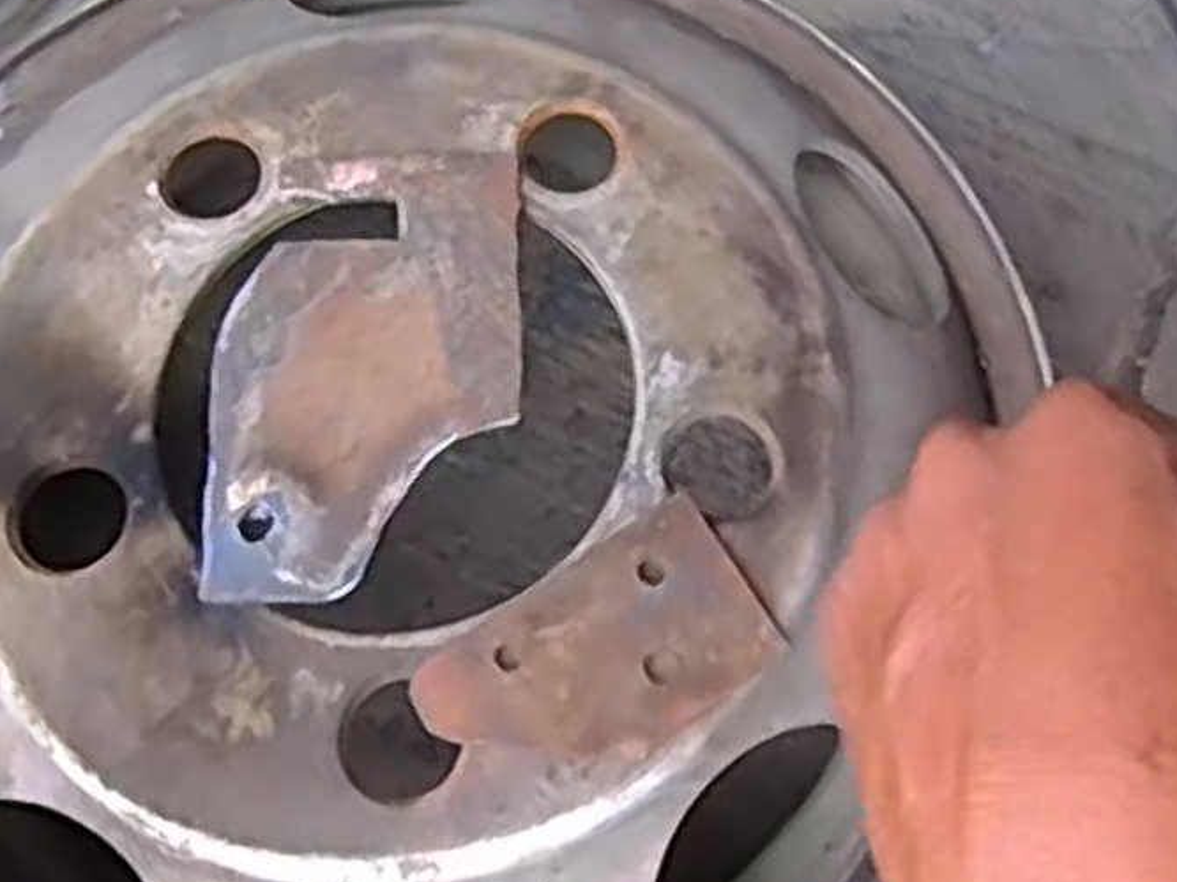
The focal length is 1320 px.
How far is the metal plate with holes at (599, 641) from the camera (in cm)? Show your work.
Edges: (433, 735), (724, 543)
Actual size ≈ 9.9 cm
Size in pixels = √((724 - 433)² + (735 - 543)²) = 349 px
Distance from the camera = focal length · actual size / size in pixels = 1320 · 9.9 / 349 = 37.4 cm
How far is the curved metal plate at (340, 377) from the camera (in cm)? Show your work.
Edges: (340, 159), (337, 598)
Actual size ≈ 13.7 cm
Size in pixels = √((340 - 337)² + (598 - 159)²) = 439 px
Distance from the camera = focal length · actual size / size in pixels = 1320 · 13.7 / 439 = 41.2 cm
